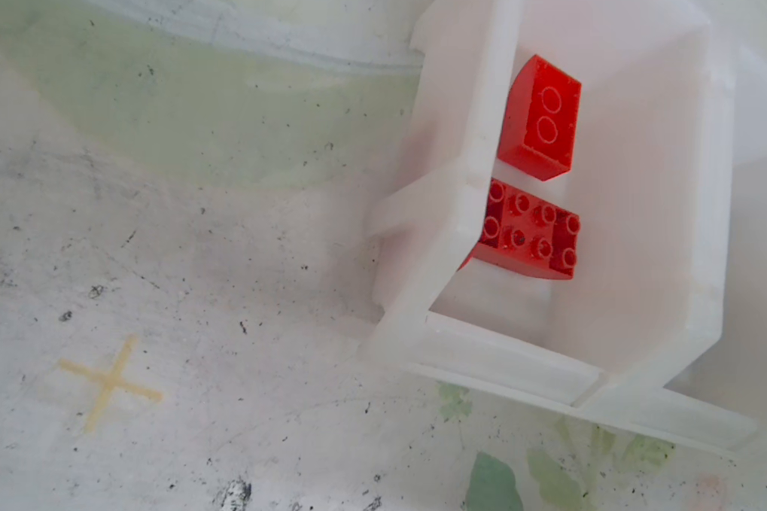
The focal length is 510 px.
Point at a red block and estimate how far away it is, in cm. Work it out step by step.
Pixel: (540, 116)
Edges: (531, 174), (551, 65)
Apparent size = sqrt((551 - 531)^2 + (174 - 65)^2) = 111 px
Physical size: about 5.3 cm
Depth = focal length * physical size / apparent size = 510 * 5.3 / 111 = 24.4 cm
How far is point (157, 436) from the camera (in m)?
0.179
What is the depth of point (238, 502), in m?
0.189
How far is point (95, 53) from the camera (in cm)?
18.4
